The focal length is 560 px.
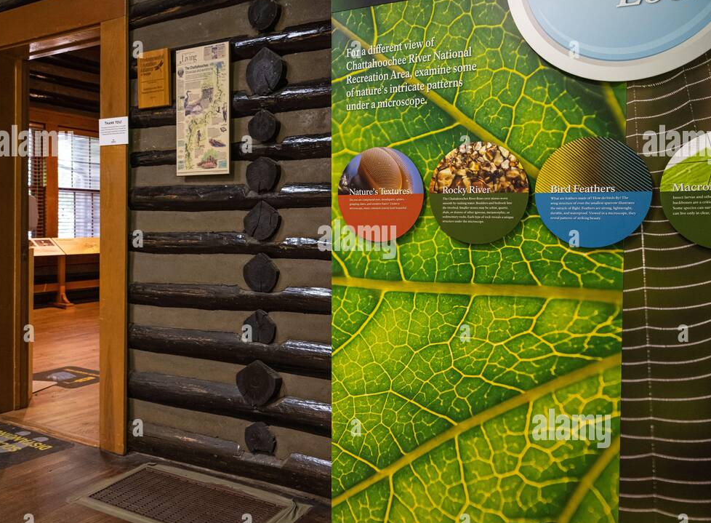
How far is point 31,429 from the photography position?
3.93 metres

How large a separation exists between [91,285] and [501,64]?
9.94m

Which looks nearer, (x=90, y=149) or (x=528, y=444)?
(x=528, y=444)

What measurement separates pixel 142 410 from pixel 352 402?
1780 millimetres

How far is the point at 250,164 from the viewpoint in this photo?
10.2 ft

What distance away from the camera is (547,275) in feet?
6.70

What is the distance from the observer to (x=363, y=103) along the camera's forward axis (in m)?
2.34

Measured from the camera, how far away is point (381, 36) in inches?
90.5

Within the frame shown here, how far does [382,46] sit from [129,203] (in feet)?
6.64

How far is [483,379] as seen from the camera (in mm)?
2134

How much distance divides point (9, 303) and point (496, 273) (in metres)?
3.82

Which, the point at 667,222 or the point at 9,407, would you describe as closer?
the point at 667,222

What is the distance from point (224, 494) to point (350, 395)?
1.11m

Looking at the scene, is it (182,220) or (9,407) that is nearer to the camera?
(182,220)

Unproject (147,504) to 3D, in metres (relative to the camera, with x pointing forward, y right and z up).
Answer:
(2.84, -1.06, -1.24)

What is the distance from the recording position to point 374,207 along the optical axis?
2308 mm

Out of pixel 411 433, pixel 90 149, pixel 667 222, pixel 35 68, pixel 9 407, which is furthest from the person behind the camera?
pixel 90 149

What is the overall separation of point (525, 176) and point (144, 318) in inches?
99.1

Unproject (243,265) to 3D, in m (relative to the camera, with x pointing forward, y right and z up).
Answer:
(3.17, -0.63, -0.02)

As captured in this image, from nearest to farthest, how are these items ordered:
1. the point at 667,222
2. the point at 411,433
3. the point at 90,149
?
the point at 667,222
the point at 411,433
the point at 90,149

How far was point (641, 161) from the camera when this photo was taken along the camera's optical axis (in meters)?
1.91

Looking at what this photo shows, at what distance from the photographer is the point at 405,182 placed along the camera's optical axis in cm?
225

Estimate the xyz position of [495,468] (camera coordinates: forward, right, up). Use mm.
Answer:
(2118, 534, -788)
